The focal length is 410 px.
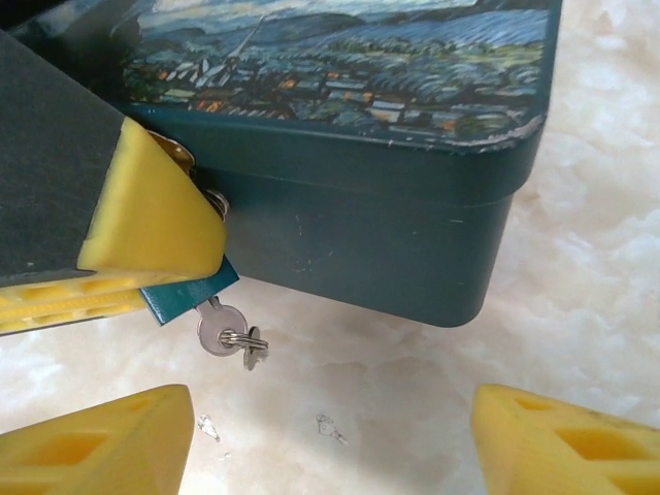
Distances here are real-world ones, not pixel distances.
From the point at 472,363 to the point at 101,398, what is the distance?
168mm

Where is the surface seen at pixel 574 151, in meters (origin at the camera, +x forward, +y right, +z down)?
(0.224, 0.136, -0.056)

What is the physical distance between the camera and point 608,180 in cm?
21.7

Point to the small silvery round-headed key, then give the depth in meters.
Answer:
(220,330), 0.111 meters

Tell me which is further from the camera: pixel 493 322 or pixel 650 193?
pixel 650 193

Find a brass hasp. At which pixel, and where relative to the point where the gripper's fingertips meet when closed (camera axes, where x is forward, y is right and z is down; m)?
[175,155], offset (0.008, -0.040, -0.060)

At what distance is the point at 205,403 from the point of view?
0.178 meters

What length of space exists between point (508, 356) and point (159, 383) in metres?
0.159

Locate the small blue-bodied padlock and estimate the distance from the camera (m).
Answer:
(182, 300), 0.104 m

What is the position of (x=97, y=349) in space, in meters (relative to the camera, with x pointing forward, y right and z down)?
(0.187, -0.108, 0.045)

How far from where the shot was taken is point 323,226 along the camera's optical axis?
11.3cm

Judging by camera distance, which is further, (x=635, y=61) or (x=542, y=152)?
(x=635, y=61)

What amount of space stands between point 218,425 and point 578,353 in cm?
16.5

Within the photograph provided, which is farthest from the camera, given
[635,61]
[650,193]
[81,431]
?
[635,61]

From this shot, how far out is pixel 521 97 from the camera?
0.076m

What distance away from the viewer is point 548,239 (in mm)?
205

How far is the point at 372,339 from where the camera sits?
0.188 meters

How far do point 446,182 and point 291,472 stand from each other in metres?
0.144

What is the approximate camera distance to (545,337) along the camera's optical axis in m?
0.187

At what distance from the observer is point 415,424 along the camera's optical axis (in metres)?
0.175
